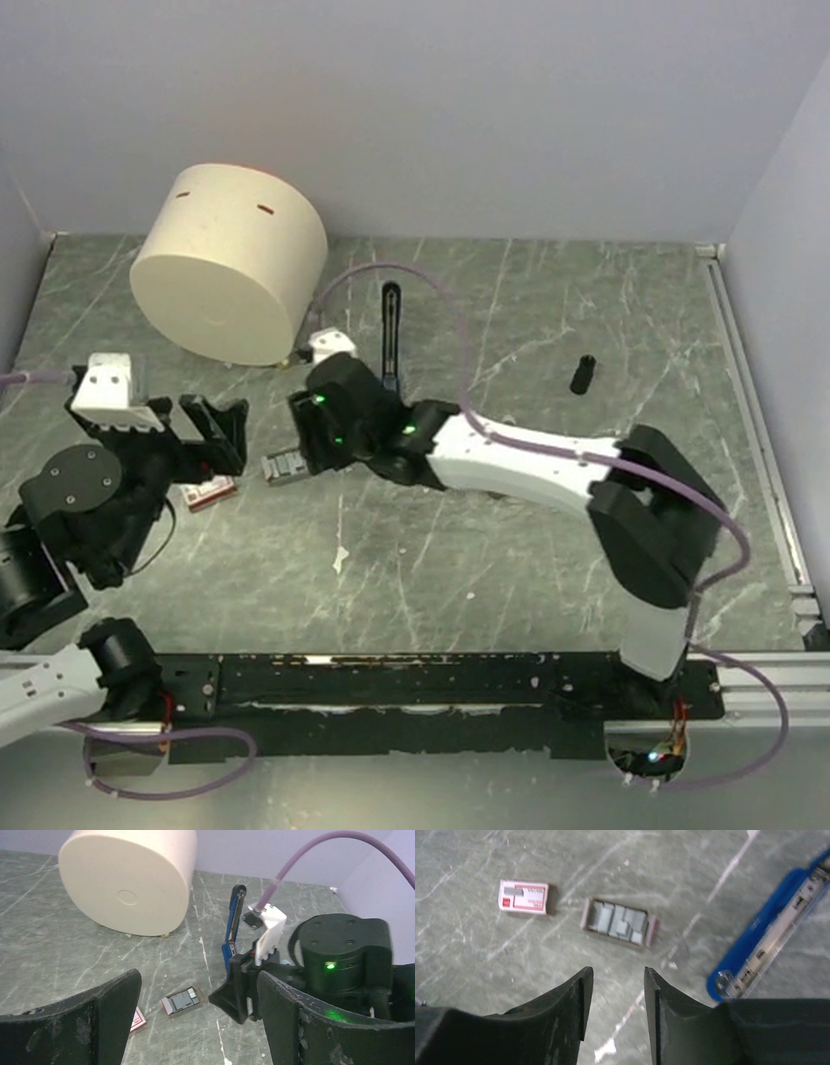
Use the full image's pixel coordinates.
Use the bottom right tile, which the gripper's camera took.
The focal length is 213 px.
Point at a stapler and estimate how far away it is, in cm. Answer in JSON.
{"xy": [775, 931], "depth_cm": 19.1}
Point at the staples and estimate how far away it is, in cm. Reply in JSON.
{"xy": [618, 922], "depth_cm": 23.9}
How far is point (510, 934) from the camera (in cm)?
27.9
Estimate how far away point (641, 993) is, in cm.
24.6
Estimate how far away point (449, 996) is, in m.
0.30
